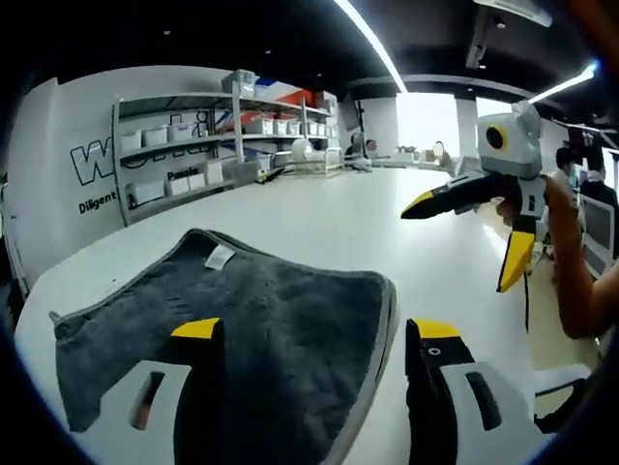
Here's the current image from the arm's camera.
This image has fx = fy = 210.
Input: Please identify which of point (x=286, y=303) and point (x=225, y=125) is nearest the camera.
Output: Point (x=286, y=303) is nearer the lens.
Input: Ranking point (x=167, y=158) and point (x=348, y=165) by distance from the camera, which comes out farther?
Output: point (x=167, y=158)
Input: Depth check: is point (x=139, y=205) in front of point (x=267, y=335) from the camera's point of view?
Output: no
